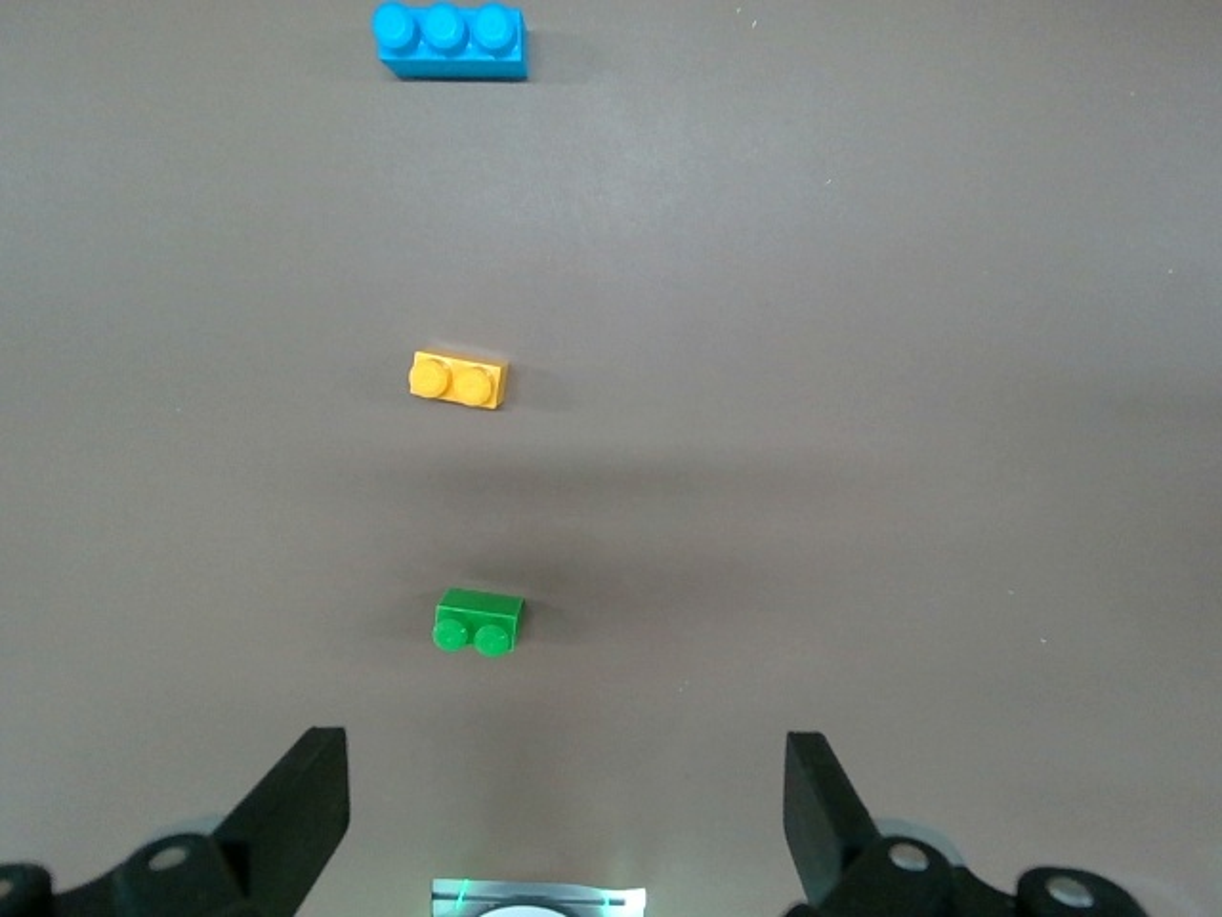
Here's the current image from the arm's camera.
Between the green two-stud brick at (478, 623) and the blue three-stud brick at (451, 39), the one lying at greater depth is the green two-stud brick.
distance from the green two-stud brick at (478, 623) to the blue three-stud brick at (451, 39) is roughly 16.0 in
The width across the green two-stud brick at (478, 623) works out to 2.5 in.
